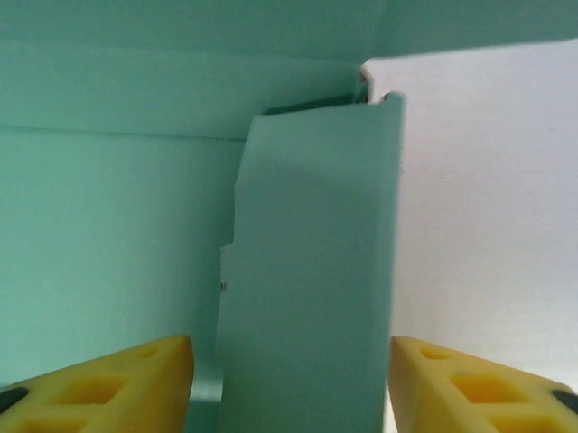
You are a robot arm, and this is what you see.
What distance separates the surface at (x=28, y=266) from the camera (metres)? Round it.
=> It's 0.11 m away.
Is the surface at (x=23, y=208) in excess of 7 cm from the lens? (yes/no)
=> Yes.
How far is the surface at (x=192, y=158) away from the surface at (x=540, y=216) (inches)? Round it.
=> About 4 in.
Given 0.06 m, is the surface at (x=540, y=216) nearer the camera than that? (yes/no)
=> No.
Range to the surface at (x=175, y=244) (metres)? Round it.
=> 0.11 m from the camera.
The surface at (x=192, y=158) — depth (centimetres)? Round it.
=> Roughly 11 cm.
